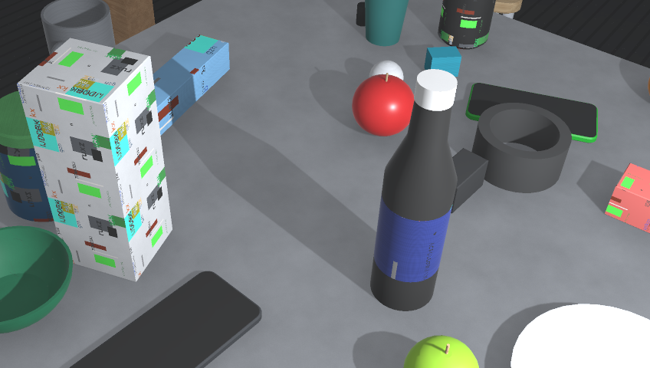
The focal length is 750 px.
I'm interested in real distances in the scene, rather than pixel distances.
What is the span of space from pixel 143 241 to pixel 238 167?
6.63 inches

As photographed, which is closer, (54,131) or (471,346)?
(54,131)

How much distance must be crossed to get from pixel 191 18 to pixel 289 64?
0.588ft

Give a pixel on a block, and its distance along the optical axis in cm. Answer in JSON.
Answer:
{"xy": [443, 59], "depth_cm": 95.9}

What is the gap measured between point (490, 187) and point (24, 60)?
2.043m

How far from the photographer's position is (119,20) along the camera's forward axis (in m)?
1.959

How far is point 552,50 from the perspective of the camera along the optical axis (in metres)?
1.041

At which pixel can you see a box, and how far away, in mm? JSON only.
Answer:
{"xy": [100, 154], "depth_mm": 598}

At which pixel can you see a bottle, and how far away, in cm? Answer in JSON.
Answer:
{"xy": [416, 199], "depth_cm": 59.3}

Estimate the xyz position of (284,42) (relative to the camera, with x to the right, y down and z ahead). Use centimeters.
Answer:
(-5.5, -19.4, 102.5)

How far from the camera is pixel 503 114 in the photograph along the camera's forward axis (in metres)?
0.849

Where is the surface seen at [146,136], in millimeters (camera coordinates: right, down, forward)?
(-153, -41, 642)

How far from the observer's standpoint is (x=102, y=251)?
680 millimetres

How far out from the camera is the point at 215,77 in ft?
3.078

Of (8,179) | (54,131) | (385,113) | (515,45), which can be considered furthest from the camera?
(515,45)

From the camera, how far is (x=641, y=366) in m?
0.644

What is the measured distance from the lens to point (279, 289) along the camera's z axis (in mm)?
696

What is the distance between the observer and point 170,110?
2.828 feet

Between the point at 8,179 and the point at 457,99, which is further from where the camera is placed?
the point at 457,99

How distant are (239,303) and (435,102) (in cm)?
26.1
